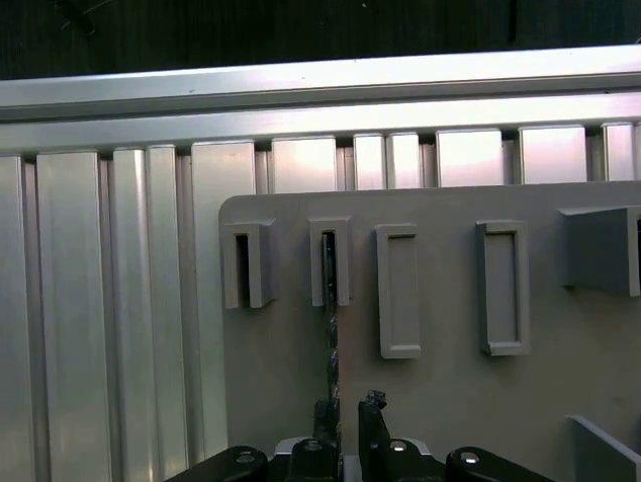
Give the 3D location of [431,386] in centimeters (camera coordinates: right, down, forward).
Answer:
(5.2, 6.8, 18.5)

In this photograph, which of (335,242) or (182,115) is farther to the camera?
(182,115)

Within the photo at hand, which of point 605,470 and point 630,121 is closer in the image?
point 605,470

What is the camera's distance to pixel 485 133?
19.1 centimetres

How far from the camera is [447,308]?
7.27 inches

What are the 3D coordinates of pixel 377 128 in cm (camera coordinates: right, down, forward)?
(2.7, -5.4, 19.3)

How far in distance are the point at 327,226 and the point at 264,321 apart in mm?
58

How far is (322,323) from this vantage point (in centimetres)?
18.7

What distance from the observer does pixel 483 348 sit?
18.0 cm

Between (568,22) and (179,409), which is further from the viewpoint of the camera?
(568,22)

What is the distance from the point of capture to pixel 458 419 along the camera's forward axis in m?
0.184

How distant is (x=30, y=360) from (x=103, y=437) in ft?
0.174

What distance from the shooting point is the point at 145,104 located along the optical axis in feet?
0.647

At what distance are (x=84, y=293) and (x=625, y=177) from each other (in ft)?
0.878

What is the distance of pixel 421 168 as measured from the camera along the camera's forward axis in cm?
19.4

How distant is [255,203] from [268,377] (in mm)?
82

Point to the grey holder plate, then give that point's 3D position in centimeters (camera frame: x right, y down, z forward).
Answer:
(444, 384), at (5.8, 6.7, 18.5)

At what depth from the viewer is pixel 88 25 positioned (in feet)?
3.311
